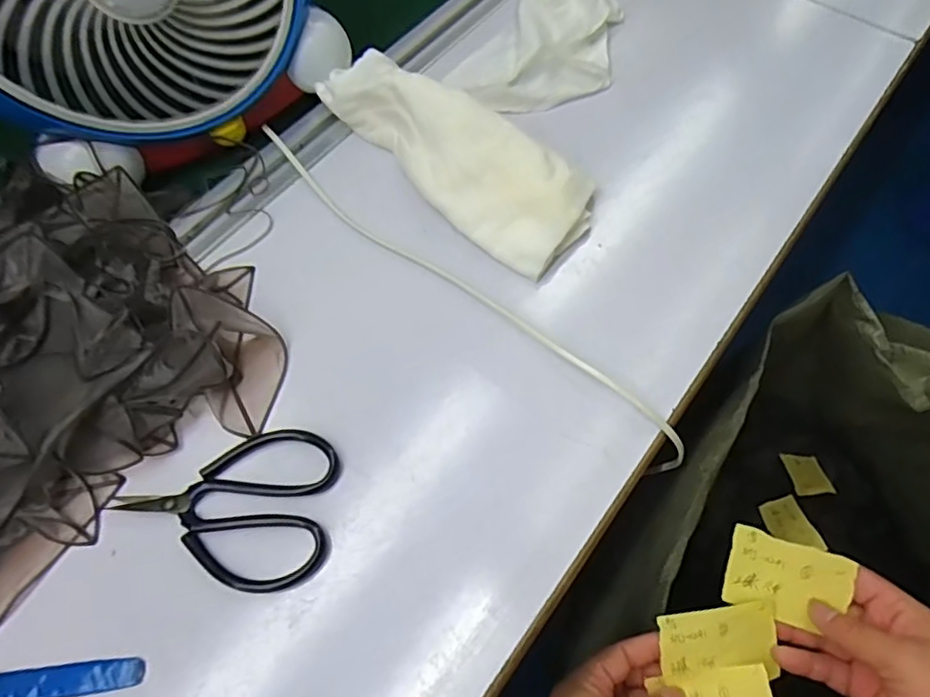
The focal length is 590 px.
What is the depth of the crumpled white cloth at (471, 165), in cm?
39.0
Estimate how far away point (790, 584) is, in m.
0.381
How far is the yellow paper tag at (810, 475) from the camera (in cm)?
71.5
